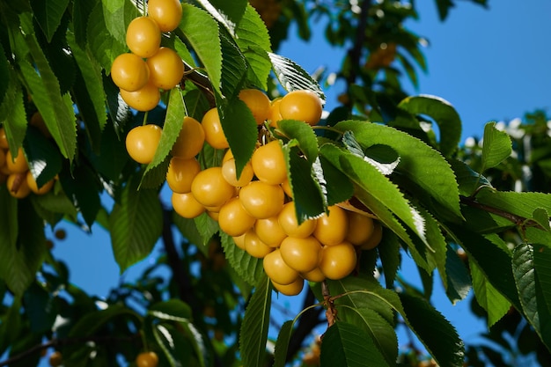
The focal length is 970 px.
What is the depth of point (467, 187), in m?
0.570
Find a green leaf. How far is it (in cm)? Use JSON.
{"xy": [48, 96], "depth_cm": 59.5}
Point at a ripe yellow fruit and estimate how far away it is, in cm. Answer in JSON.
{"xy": [269, 163], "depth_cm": 48.9}
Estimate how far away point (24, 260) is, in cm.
85.1
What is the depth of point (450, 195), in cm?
51.0
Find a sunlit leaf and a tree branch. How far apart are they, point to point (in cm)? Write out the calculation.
Sunlit leaf: pixel (495, 146), depth ~ 56.7 cm
Tree branch: pixel (500, 213), depth ~ 54.2 cm
Offset in the image plane ~ 3.8 cm
Depth offset = 56.7 - 54.2 = 2.5 cm
Distance = sqrt(offset in the image plane**2 + depth offset**2) = sqrt(3.8**2 + 2.5**2) = 4.5 cm
